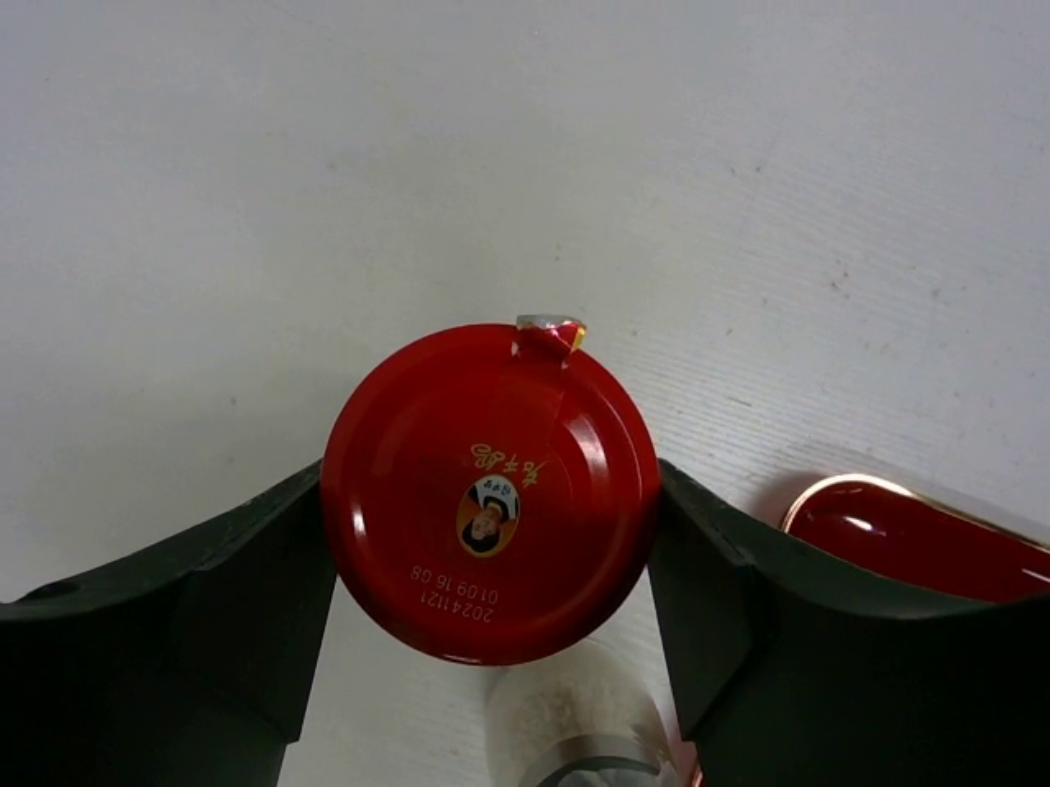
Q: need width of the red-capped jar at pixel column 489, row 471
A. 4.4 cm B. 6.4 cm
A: B. 6.4 cm
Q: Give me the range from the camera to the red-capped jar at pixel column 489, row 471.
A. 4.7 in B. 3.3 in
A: A. 4.7 in
